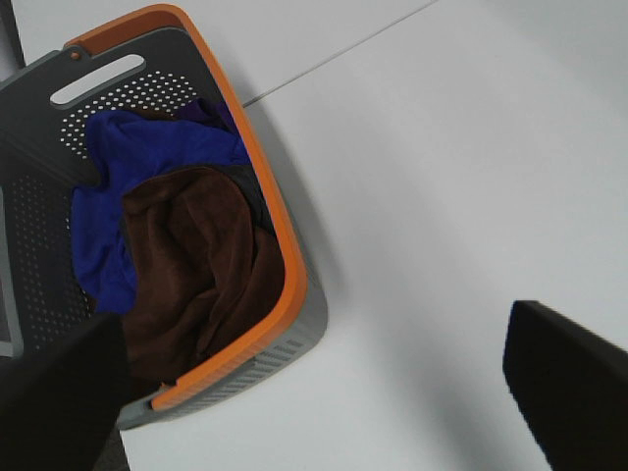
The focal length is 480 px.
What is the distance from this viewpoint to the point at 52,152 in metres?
0.591

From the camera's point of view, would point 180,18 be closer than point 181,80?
Yes

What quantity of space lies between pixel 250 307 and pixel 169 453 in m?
0.206

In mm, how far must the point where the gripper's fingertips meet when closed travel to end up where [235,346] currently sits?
241

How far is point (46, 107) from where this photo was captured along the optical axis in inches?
21.70

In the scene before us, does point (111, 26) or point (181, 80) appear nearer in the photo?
point (111, 26)

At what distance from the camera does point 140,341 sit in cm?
45.1

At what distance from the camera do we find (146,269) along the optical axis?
0.510 m

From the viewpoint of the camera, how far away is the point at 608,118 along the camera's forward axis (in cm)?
54.7

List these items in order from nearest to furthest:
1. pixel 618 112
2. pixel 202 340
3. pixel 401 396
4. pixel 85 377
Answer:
pixel 85 377, pixel 202 340, pixel 401 396, pixel 618 112

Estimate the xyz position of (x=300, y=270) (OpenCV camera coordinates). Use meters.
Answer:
(-0.008, 0.042, 0.363)

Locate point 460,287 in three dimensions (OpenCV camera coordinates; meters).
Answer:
(0.157, 0.077, 0.514)

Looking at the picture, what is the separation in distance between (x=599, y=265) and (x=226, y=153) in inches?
16.27

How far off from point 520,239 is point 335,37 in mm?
374

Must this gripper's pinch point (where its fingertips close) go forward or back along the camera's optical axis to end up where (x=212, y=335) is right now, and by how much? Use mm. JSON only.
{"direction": "forward", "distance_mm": 303}

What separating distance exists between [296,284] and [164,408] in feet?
0.442

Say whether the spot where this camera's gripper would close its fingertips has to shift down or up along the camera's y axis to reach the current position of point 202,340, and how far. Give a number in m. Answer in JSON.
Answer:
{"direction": "down", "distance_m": 0.080}

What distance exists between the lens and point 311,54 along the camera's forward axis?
68.3 cm

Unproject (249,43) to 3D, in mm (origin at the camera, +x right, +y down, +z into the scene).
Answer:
(-92, -252, 718)

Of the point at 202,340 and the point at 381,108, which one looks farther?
the point at 381,108

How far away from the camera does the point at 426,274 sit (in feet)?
1.730

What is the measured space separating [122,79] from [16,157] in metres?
0.145

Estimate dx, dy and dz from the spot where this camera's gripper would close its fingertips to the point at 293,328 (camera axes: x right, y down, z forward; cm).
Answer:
(-1.5, 6.5, 29.0)

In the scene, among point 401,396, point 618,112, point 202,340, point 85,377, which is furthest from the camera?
point 618,112

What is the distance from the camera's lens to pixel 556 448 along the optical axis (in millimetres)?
101

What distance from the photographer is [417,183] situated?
1.871 feet

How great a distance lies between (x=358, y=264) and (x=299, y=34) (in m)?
0.358
